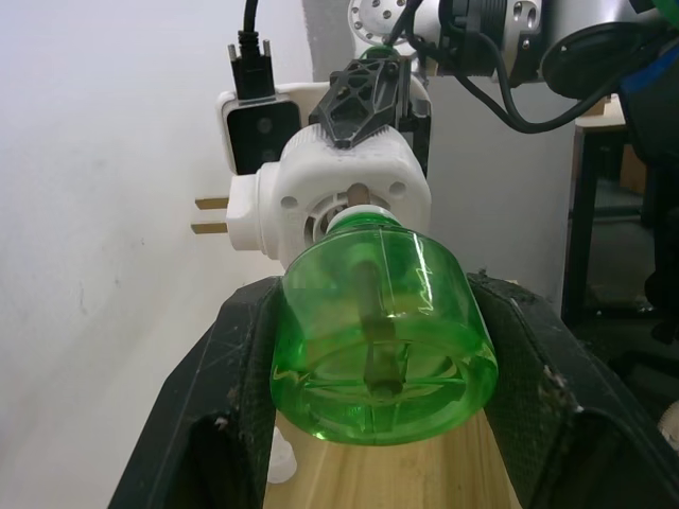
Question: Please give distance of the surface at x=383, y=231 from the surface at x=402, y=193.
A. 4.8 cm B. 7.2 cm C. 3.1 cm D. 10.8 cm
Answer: A

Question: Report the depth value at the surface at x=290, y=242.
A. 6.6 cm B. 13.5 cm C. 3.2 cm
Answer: B

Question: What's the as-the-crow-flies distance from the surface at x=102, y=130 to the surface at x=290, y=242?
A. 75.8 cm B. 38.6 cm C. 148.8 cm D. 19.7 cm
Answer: D

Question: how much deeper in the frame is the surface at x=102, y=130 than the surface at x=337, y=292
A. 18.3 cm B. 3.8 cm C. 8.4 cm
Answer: A

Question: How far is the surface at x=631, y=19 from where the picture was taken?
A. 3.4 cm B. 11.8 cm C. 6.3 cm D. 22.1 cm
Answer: D

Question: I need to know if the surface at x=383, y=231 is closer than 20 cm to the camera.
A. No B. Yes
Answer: B

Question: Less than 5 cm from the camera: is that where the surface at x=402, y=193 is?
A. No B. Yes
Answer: A

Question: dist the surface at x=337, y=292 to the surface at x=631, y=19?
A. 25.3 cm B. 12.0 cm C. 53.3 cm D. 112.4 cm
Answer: A

